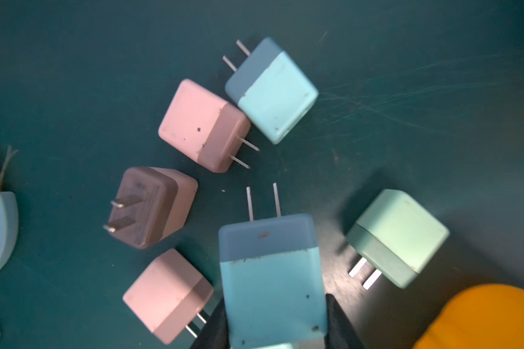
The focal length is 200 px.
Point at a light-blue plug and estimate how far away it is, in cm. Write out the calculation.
Position in the image: (273, 90)
Endpoints: (240, 108), (291, 59)
Span in the image = √((291 - 240)² + (108 - 59)²) = 71 px
Actual span ≈ 4.1 cm
Distance from the camera = focal length × actual span / span in the image = 200 × 4.1 / 71 = 11.5 cm
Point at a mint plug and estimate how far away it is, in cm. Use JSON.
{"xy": [399, 238], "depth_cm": 12.4}
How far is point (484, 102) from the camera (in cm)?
13.7
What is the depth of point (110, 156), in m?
0.156
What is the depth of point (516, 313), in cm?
12.4
